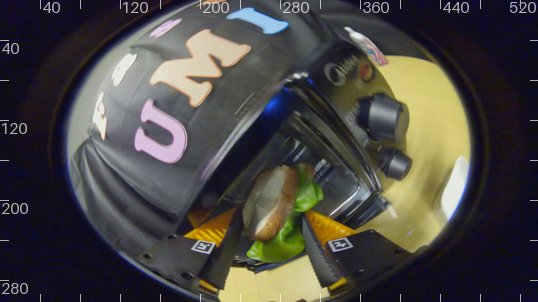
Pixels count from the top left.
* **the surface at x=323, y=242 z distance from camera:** 8 centimetres
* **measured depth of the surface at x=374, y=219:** 13 centimetres
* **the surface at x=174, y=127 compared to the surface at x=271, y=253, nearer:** the surface at x=271, y=253
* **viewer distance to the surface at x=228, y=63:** 38 centimetres
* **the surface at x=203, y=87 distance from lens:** 38 centimetres
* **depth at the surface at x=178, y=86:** 36 centimetres
